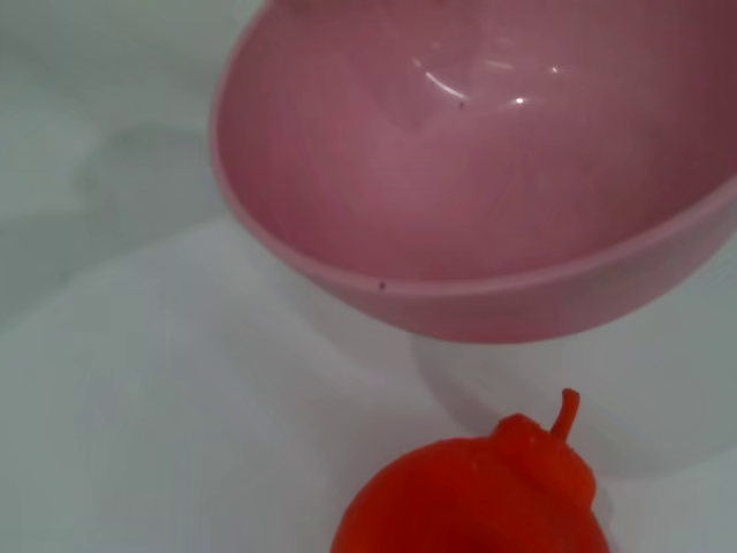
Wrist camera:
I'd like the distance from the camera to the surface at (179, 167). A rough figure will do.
40 cm.
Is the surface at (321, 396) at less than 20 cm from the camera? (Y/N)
N.
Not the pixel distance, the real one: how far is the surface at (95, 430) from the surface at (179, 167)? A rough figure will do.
16 cm.
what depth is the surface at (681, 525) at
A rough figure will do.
26 cm.
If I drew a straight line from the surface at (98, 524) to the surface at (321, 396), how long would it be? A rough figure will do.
10 cm.
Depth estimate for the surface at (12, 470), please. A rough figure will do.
29 cm.
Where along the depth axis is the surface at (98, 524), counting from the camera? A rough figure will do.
27 cm.
